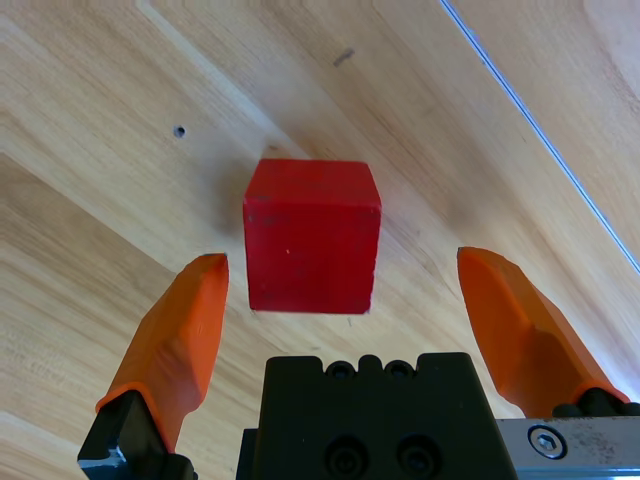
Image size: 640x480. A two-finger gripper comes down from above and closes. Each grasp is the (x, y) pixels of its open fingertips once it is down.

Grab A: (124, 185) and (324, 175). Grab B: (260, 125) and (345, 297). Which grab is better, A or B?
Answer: B

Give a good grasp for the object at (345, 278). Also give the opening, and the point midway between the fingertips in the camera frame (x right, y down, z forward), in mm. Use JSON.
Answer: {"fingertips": [[226, 219], [396, 221]], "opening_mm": 63, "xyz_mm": [-3, -8, 145]}

